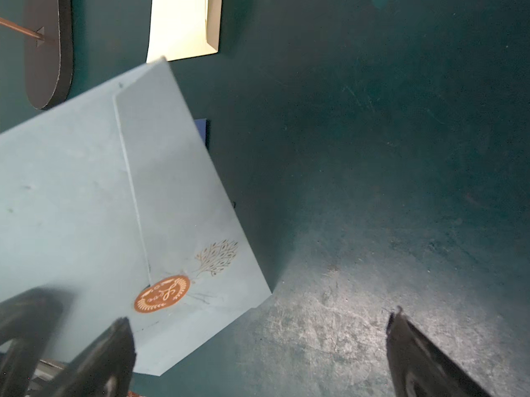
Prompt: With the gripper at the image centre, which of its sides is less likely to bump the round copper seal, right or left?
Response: right

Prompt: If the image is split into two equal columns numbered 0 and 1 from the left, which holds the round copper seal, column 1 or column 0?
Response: column 0

